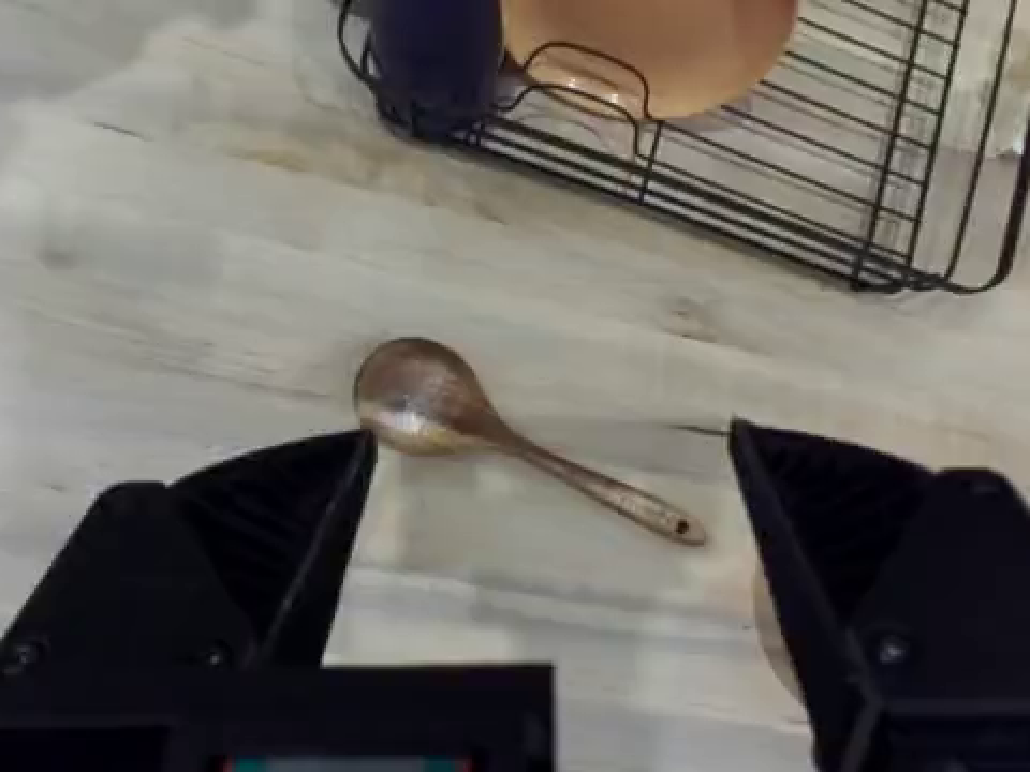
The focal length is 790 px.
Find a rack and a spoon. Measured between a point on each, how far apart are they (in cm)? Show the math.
Rack: pixel (835, 172), depth ≈ 55.1 cm
Spoon: pixel (425, 408), depth ≈ 46.7 cm
Gap in the image plane ≈ 32.0 cm
Depth gap = 55.1 - 46.7 = 8.4 cm
Total distance = sqrt(gap in the image plane^2 + depth gap^2) = sqrt(32.0^2 + 8.4^2) = 33.1 cm
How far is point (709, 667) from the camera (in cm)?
50.2
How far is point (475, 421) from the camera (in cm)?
47.3
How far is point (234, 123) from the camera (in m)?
0.480
